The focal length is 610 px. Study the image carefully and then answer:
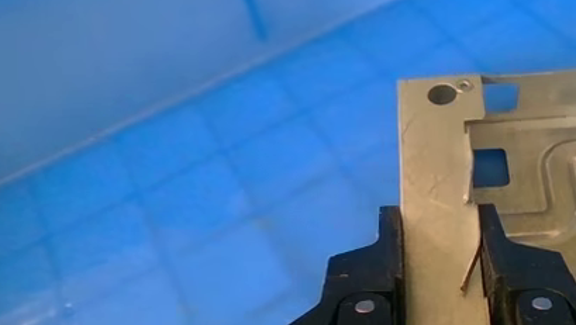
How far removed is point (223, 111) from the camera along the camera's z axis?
0.956 ft

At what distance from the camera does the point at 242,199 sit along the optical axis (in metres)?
0.258

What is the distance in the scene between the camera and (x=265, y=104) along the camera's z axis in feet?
0.943

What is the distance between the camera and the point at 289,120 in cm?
27.8

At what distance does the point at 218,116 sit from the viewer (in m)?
0.290
